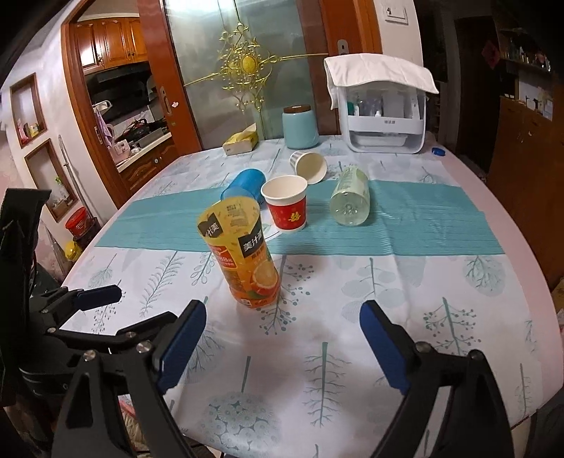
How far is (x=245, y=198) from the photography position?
215mm

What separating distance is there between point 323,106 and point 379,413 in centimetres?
87.5

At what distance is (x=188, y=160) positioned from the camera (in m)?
0.78

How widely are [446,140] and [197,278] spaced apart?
324.2 cm

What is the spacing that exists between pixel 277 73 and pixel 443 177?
0.65 m

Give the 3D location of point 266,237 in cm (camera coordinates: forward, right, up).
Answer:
(35.1, -2.6, 0.9)

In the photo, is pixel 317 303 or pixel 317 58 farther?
pixel 317 58

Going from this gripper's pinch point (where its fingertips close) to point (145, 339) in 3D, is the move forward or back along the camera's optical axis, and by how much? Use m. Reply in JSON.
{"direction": "back", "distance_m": 0.027}

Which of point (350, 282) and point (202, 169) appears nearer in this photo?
point (350, 282)

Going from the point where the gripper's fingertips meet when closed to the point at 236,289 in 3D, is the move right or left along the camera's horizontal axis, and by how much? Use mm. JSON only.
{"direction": "left", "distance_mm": 53}

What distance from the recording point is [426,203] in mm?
349

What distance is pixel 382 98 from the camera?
1.455 ft

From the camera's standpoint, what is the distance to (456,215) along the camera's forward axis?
12.28 inches

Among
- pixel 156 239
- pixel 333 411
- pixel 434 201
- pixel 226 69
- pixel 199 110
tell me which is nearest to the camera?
pixel 333 411

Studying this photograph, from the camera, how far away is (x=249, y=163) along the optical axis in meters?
0.60

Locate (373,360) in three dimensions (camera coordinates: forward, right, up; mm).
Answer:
(185, 94, -122)

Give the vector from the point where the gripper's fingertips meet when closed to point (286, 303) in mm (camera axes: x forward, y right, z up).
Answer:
(128, 4, -37)

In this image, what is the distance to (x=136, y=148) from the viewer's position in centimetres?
127.5

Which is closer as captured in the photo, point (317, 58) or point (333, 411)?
point (333, 411)

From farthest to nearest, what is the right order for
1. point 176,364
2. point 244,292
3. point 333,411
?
point 244,292 > point 333,411 > point 176,364

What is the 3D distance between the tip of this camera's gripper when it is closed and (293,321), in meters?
0.12

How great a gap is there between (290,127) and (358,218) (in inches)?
16.29

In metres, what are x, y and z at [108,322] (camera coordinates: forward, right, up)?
(0.261, -0.299, -0.137)

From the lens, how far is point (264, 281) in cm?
22.9

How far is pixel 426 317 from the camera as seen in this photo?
20.3 cm

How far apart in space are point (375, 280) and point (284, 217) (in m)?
0.16

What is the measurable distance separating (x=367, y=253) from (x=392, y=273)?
4.9 cm
